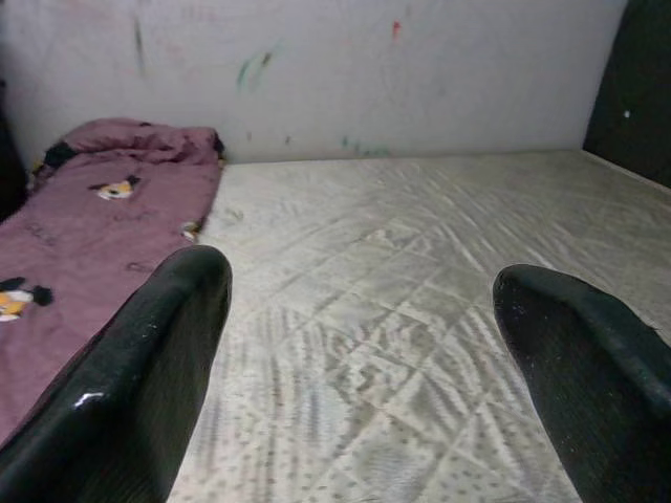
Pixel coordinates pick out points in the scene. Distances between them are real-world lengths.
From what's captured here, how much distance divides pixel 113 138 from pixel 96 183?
0.564 feet

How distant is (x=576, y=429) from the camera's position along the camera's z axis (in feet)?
0.24

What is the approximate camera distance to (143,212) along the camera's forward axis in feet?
3.21

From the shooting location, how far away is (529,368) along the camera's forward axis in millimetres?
90

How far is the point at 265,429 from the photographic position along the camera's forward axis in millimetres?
523

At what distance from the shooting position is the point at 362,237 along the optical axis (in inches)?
36.74

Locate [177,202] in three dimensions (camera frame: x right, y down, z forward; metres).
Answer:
(-0.383, -0.116, 1.018)

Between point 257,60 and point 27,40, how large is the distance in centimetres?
60.1

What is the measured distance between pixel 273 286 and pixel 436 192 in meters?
0.58

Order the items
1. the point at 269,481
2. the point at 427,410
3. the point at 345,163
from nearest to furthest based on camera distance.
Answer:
1. the point at 269,481
2. the point at 427,410
3. the point at 345,163

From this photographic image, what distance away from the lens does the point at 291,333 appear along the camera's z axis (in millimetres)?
670

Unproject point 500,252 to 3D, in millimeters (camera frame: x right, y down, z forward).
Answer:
(341, 2, 884)

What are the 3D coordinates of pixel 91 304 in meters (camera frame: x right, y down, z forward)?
(-0.400, 0.087, 0.690)

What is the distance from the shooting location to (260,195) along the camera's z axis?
1.12m

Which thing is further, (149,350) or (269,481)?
(269,481)

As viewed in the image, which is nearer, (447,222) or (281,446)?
(281,446)

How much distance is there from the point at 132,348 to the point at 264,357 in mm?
586

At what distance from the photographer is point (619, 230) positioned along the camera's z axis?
979 mm

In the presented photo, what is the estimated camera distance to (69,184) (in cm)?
110.0

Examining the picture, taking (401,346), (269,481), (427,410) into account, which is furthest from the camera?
(401,346)

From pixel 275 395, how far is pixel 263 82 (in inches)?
39.03

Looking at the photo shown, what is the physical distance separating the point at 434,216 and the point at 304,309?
1.493 feet

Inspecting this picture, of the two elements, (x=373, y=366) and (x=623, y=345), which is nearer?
(x=623, y=345)
